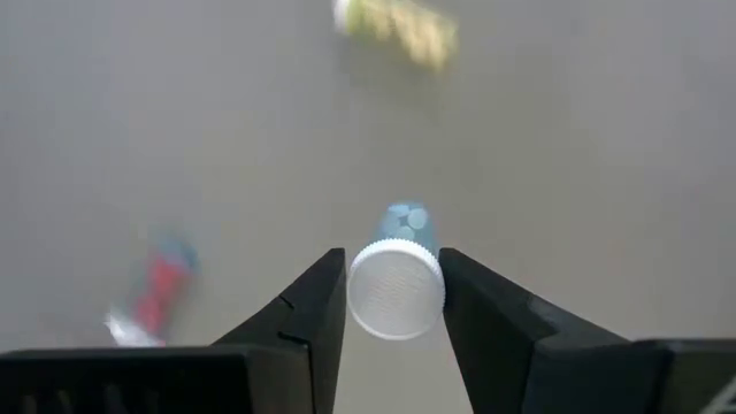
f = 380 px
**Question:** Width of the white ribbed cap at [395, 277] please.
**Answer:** 0.023 m.

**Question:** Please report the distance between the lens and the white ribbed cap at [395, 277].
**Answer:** 0.091 m.

